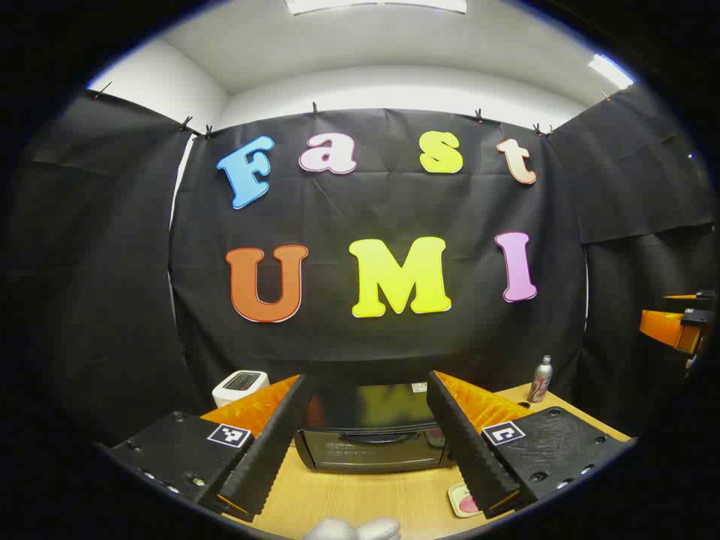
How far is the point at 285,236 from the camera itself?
0.774 metres

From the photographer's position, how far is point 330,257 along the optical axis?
77.0 centimetres

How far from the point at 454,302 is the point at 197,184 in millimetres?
1117

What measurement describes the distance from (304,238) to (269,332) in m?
0.375

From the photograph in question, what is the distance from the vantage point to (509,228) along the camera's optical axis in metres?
0.750

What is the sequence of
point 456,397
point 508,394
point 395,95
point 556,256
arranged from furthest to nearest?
point 395,95 > point 556,256 > point 508,394 > point 456,397

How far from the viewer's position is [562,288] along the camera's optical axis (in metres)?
0.687

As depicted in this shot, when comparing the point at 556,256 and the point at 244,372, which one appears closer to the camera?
the point at 244,372

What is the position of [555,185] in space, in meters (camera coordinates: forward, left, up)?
(0.715, -0.838, 0.426)

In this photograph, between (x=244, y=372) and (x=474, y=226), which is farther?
(x=474, y=226)

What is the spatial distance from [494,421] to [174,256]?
3.244 ft

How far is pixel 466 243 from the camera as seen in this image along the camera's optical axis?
76.4 cm

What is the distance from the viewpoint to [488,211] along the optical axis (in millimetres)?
754

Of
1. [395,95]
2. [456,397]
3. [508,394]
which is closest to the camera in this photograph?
[456,397]

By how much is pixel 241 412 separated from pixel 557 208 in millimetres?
1136

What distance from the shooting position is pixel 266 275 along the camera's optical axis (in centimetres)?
76.2

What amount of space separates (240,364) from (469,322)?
81.8 cm

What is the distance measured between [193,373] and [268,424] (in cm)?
91.6

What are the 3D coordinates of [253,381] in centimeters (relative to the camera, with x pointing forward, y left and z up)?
(54.2, 29.6, -34.2)

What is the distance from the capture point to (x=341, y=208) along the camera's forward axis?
2.566ft

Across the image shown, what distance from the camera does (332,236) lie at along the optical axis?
0.775 meters

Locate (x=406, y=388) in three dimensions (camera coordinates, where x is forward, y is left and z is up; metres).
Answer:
(0.460, -0.099, -0.294)

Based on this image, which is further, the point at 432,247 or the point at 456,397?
the point at 432,247
